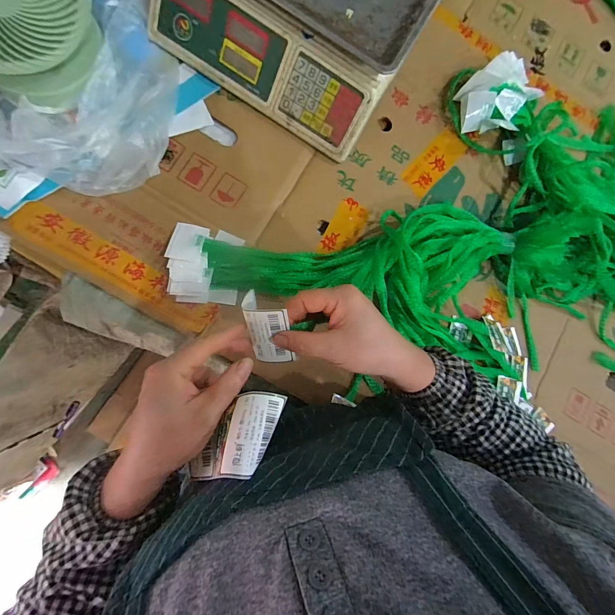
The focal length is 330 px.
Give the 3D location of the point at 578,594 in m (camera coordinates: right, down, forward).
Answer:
(0.148, 0.157, 0.178)

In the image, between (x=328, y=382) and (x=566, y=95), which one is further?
(x=566, y=95)

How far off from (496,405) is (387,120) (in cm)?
45.2

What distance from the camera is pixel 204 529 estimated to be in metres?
0.213

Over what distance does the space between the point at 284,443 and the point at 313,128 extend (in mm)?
428

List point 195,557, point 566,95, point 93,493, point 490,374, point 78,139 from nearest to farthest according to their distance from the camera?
point 195,557
point 93,493
point 78,139
point 490,374
point 566,95

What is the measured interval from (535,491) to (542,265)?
353mm

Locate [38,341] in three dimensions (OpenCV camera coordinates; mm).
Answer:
(-535, 69, 674)

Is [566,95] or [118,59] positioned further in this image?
[566,95]

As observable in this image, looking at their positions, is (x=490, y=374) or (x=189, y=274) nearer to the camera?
(x=189, y=274)

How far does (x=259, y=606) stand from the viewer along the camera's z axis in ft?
0.584

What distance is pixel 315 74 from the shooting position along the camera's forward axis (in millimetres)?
454

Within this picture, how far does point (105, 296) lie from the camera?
0.451m

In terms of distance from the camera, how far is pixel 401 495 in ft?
0.723

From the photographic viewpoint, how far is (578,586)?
0.179m

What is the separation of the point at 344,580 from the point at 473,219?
492 mm

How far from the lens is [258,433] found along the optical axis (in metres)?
0.247

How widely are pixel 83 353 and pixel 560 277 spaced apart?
1.019 m

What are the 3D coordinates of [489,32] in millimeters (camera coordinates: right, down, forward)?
(316, -476, 584)

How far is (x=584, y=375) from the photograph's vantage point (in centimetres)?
54.5

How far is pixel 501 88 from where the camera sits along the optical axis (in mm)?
508

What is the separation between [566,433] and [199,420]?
1.960 ft

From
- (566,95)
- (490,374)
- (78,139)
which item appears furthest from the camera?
(566,95)
